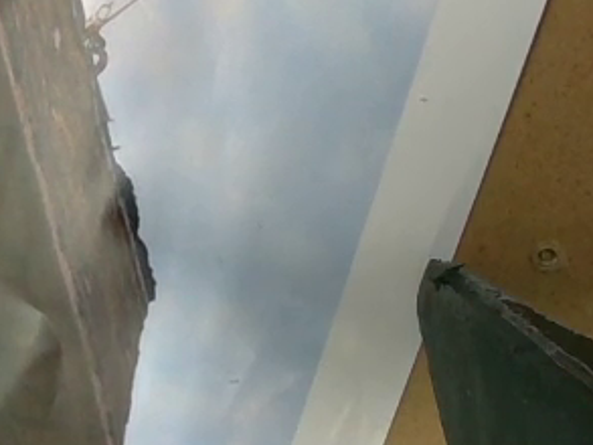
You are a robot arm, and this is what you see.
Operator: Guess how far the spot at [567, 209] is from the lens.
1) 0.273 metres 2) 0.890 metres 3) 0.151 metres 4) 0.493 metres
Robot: 3
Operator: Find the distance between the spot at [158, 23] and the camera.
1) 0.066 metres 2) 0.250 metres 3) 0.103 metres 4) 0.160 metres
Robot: 4
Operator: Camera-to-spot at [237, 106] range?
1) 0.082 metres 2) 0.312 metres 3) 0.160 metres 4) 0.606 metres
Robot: 3
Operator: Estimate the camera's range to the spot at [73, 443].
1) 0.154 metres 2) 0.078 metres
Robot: 1
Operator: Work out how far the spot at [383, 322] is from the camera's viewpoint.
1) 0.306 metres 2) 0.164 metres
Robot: 2
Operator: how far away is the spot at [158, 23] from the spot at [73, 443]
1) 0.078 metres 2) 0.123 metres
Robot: 1
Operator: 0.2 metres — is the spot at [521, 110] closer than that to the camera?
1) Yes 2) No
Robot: 1
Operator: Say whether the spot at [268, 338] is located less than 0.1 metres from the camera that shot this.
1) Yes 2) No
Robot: 2
